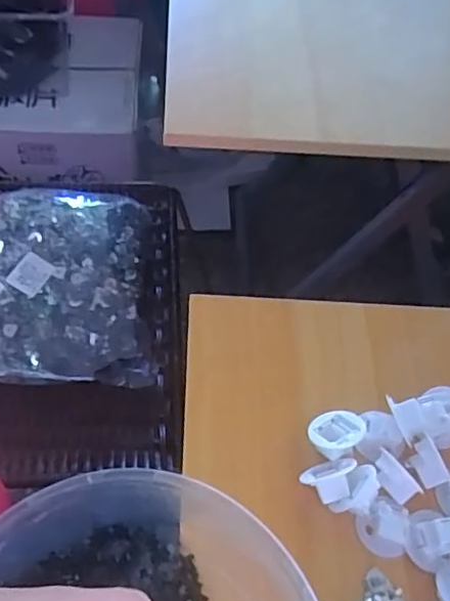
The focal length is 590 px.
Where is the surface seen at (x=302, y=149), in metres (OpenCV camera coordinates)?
(0.061, -0.118, 0.475)

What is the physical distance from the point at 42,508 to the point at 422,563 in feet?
0.687

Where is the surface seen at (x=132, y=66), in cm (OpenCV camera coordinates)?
(-16.0, -40.4, 104.8)

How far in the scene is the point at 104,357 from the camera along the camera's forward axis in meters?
0.564

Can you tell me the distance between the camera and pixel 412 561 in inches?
12.67

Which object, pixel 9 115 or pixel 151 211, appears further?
pixel 9 115

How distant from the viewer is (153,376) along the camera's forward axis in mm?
563

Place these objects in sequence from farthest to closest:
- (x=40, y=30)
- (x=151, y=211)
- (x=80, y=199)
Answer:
1. (x=40, y=30)
2. (x=151, y=211)
3. (x=80, y=199)

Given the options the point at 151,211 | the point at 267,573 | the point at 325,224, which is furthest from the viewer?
the point at 325,224

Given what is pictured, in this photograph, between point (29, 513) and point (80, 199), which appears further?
point (80, 199)

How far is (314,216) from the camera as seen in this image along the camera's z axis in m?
1.207

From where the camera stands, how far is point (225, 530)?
0.303 meters

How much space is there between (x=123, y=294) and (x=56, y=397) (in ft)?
0.392

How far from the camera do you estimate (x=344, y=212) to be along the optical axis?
47.23 inches

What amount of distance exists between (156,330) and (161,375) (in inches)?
2.04

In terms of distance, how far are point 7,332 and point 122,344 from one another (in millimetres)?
106

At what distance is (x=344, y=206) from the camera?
119.5 centimetres

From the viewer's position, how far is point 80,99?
3.204ft

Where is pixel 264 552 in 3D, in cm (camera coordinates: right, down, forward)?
(2.0, 12.5, 29.0)

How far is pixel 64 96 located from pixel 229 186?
36.1 centimetres

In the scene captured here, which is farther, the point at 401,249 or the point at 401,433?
the point at 401,249

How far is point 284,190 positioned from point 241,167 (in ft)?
0.324

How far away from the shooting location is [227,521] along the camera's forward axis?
30.4cm
